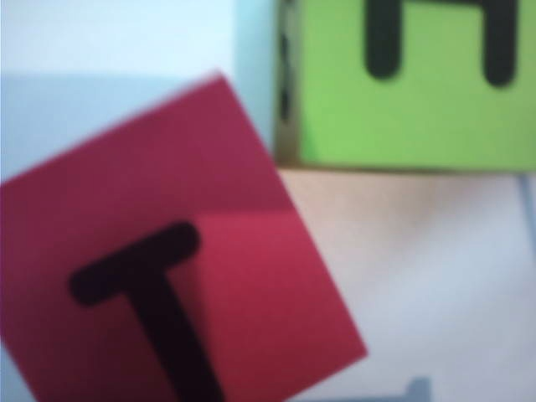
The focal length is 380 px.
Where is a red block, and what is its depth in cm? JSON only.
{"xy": [255, 292], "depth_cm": 5.6}
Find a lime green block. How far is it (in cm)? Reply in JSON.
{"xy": [436, 116], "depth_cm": 5.9}
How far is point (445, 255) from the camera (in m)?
0.115
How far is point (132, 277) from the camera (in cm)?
5.5
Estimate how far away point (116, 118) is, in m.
0.103
